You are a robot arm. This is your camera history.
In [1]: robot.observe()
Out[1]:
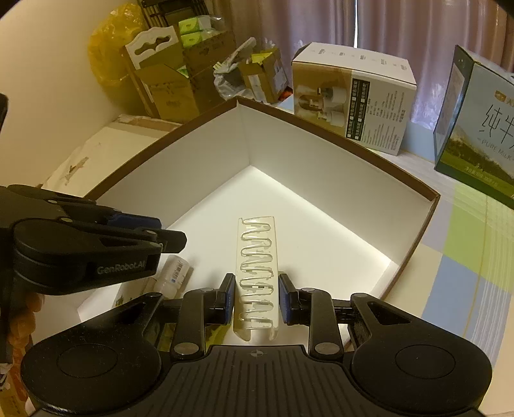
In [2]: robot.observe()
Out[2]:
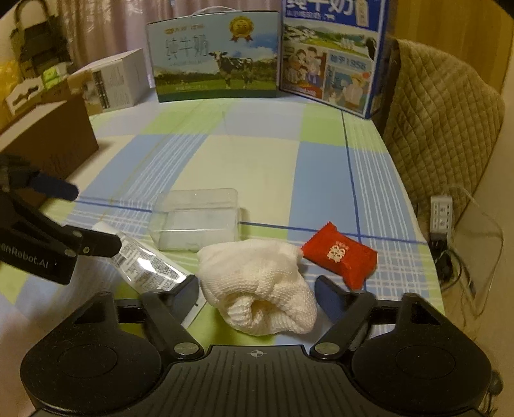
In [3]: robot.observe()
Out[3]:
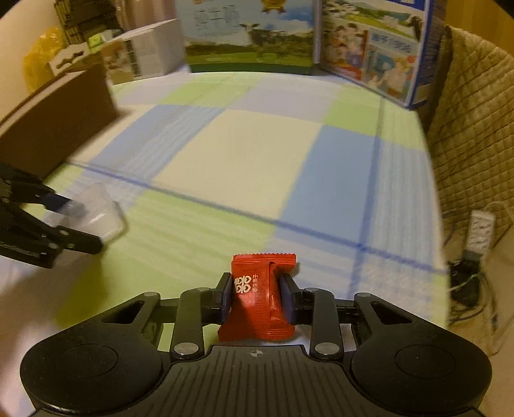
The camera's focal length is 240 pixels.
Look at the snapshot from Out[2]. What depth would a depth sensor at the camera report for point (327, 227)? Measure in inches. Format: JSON {"result_in": 8.9}
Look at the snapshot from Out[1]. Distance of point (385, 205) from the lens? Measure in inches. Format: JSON {"result_in": 7.9}
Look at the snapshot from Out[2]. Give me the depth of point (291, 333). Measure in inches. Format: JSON {"result_in": 6.7}
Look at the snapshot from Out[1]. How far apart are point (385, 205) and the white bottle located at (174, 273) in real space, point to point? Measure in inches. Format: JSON {"result_in": 8.8}
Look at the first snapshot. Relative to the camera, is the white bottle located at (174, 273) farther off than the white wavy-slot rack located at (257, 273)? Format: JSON {"result": true}
